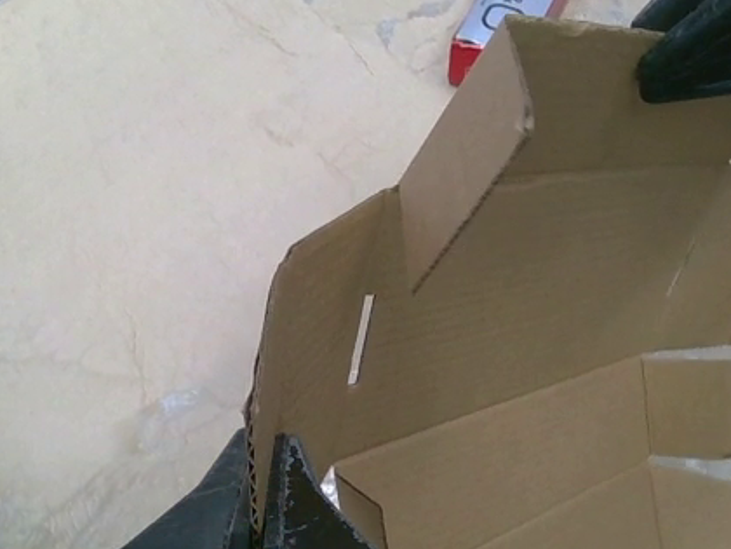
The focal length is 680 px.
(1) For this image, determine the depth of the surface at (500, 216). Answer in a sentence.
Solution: The camera is separated from the surface at (500, 216) by 19.2 cm.
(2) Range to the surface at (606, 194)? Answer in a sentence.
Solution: The range from the camera to the surface at (606, 194) is 21.6 cm.
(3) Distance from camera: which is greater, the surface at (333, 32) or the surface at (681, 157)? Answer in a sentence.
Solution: In this photo, of the surface at (333, 32) and the surface at (681, 157), the more distant one is the surface at (333, 32).
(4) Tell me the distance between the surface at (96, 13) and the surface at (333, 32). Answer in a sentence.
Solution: As the crow flies, the surface at (96, 13) to the surface at (333, 32) is 18.3 cm.
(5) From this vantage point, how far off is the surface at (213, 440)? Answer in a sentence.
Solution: The camera is separated from the surface at (213, 440) by 36.0 cm.
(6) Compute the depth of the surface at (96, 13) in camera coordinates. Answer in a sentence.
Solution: The estimated depth of the surface at (96, 13) from the camera is 51.7 cm.
